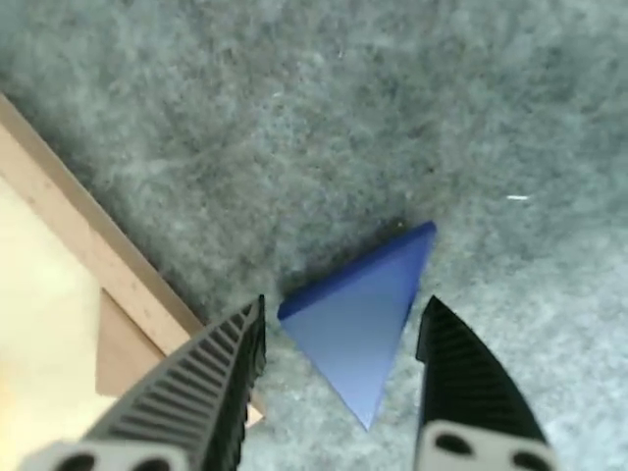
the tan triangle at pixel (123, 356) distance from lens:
12.2 centimeters
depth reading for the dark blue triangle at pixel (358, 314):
11.5 centimeters
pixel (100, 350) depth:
12.1 centimeters
